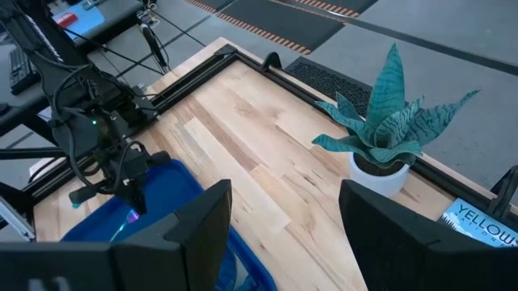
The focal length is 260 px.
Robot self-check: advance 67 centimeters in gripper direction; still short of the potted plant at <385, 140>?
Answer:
nope
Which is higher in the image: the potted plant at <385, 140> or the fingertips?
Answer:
the potted plant at <385, 140>
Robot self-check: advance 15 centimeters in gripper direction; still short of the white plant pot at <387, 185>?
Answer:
yep
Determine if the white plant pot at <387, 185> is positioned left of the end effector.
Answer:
nope
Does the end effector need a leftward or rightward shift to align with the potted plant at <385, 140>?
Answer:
right
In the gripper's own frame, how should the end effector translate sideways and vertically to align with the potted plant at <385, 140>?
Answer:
17.5 centimeters to the right / 7.1 centimeters down
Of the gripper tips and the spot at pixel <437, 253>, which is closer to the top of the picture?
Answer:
the gripper tips
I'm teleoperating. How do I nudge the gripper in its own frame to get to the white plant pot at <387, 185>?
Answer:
20.0 centimeters to the right / 15.7 centimeters down / 29.7 centimeters forward
